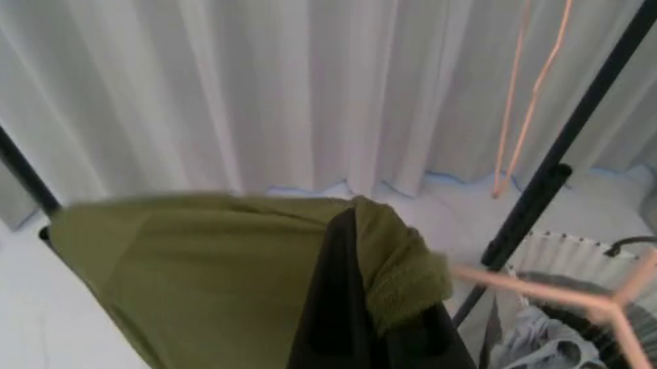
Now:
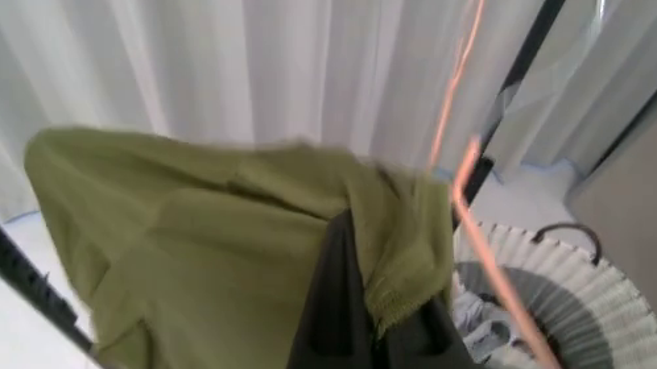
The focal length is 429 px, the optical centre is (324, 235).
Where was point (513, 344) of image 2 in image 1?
[582, 367]
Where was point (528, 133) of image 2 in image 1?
[602, 136]
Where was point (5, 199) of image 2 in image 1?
[77, 194]
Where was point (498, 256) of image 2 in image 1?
[565, 268]
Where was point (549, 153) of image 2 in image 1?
[624, 157]
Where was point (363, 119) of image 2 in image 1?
[423, 118]
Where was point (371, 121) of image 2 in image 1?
[432, 121]
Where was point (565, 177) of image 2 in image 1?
[642, 183]
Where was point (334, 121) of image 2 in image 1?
[393, 121]
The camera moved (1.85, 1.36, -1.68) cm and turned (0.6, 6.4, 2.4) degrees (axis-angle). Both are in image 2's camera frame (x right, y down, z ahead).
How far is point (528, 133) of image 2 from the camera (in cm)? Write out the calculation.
In image 1: (602, 136)
Lens distortion: small
Without the rotation = (602, 136) rotated by (-0.6, -6.4, -2.4) degrees = (534, 137)
Disparity in x = 534 - 528 = 6 px, too small to triangulate
Depth by eye ~ 152.8 cm
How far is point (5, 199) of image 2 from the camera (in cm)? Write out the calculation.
In image 1: (77, 194)
Lens distortion: small
Without the rotation = (77, 194) rotated by (-0.6, -6.4, -2.4) degrees = (7, 208)
Disparity in y = 208 - 199 = 9 px, too small to triangulate
Depth by eye ~ 134.9 cm
